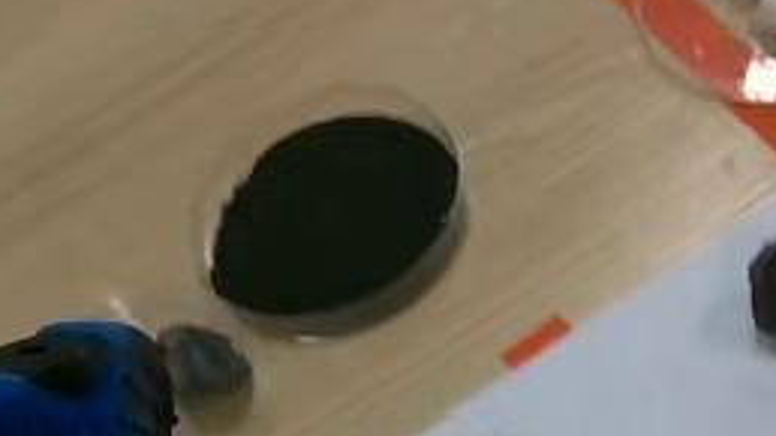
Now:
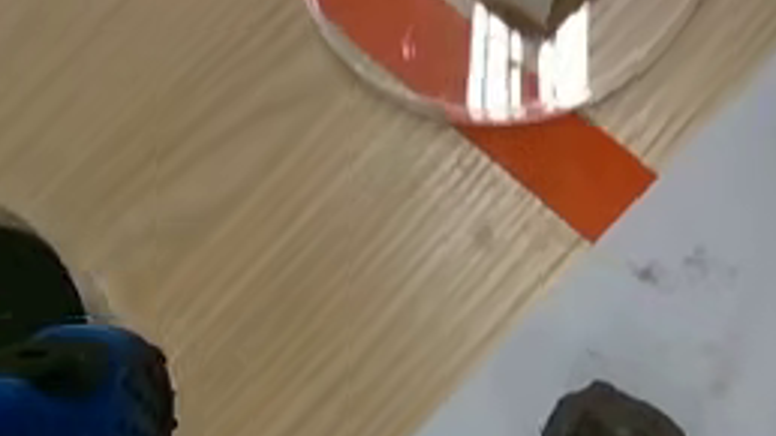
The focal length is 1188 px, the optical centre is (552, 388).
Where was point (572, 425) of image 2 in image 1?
[772, 254]
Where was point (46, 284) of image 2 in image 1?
[430, 156]
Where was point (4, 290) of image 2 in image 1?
[400, 157]
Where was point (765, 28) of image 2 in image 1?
out of view
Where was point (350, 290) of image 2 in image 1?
[631, 186]
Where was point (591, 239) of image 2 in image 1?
out of view
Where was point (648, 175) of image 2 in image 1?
out of view
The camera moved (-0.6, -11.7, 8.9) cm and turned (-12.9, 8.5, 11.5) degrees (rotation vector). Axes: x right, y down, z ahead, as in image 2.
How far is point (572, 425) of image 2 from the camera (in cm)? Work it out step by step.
Match in image 1: (772, 254)
Lens distortion: small
Corrected for the turn = (772, 254) rotated by (12.9, -8.5, -11.5) degrees = (541, -49)
Disparity in y = -49 - 425 = -474 px
Pixels from centre = -49 - 388 = -437 px
Depth = (focal length * move down - pixels from centre * move ahead) / disparity = (1188 * (-11.7) - (-437) * 8.9) / (-474) = (-13899.6 - (-3889.3)) / (-474) = -10010.3 / (-474) = 21.1 cm
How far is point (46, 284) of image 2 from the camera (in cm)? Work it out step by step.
Match in image 1: (430, 156)
Lens distortion: small
Corrected for the turn = (430, 156) rotated by (12.9, -8.5, -11.5) degrees = (155, -99)
Disparity in y = -99 - 284 = -383 px
Pixels from centre = -99 - 388 = -487 px
Depth = (focal length * move down - pixels from centre * move ahead) / disparity = (1188 * (-11.7) - (-487) * 8.9) / (-383) = (-13899.6 - (-4334.3)) / (-383) = -9565.3 / (-383) = 25.0 cm
